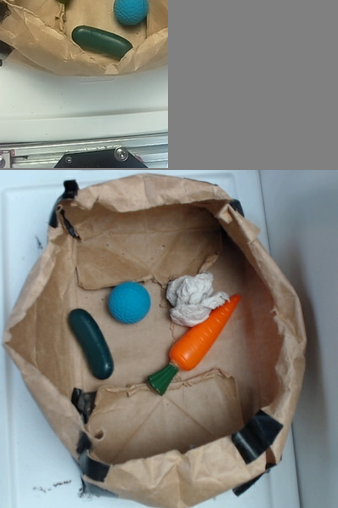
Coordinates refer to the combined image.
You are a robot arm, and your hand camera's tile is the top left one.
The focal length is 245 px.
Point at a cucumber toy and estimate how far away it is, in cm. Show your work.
Location: (101, 41)
Endpoints: (97, 53), (105, 30)
Size in the image = √((105 − 97)² + (53 − 30)²) = 24 px
Actual size ≈ 2.7 cm
Distance = focal length × actual size ÷ size in the image = 245 × 2.7 ÷ 24 = 27.6 cm
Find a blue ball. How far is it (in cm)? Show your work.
Location: (131, 7)
Endpoints: (113, 7), (148, 7)
Size in the image = 148 − 113 = 35 px
Actual size ≈ 3.9 cm
Distance = focal length × actual size ÷ size in the image = 245 × 3.9 ÷ 35 = 27.3 cm
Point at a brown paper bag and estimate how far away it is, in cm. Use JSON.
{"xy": [32, 39], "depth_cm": 17.4}
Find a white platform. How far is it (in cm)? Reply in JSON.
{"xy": [92, 94], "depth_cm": 28.7}
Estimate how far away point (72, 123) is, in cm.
28.3
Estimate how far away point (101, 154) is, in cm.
26.4
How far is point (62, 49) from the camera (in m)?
0.17
